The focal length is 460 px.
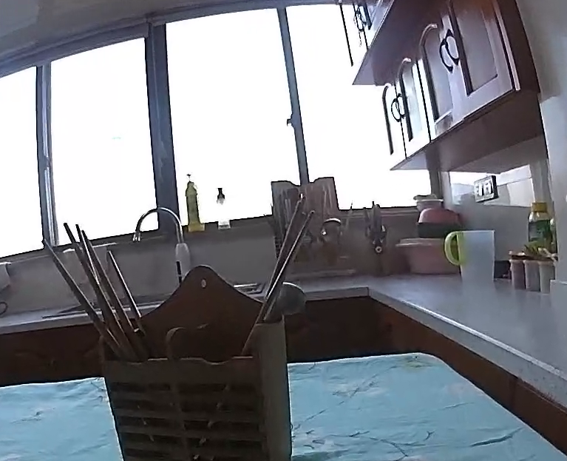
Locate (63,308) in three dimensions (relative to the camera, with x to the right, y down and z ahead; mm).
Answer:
(-935, 301, 1761)

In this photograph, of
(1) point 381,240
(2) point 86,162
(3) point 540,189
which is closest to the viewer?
(3) point 540,189

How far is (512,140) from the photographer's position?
1.356 m

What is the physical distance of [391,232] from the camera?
189.2cm

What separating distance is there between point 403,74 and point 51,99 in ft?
6.112

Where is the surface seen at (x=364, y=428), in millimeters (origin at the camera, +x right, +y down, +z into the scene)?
(85, 197, 425)

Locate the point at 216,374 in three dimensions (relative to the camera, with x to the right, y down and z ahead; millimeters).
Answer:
(-49, 106, 323)

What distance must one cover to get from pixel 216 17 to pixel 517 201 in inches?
72.18

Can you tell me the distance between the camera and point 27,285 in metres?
1.968

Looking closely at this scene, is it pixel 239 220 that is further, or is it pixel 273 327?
pixel 239 220

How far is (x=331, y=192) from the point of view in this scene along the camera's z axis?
192.6 centimetres

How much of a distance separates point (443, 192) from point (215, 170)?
3.616 feet

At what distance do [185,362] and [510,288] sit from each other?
0.989m

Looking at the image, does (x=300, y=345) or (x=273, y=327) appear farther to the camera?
(x=300, y=345)

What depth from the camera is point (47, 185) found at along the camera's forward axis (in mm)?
2216

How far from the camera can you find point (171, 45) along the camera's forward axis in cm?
233.4

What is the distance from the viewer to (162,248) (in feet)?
6.532

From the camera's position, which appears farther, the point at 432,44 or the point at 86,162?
the point at 86,162

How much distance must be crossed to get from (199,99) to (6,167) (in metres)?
1.153

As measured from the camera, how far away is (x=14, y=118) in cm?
228.0

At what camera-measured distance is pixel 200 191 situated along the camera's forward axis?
217.9 cm

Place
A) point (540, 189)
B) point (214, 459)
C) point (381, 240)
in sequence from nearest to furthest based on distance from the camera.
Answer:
point (214, 459) < point (540, 189) < point (381, 240)

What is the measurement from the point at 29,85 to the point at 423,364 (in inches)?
102.56
